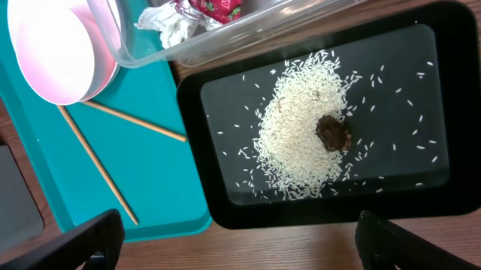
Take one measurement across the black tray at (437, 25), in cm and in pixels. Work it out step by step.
True span ≈ 19.3 cm
Edge pixels: (325, 36), (337, 221)
Span in pixels = √((337 − 325)² + (221 − 36)²) = 185 px
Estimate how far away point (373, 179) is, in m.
0.27
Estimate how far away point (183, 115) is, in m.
0.28
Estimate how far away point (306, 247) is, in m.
0.32
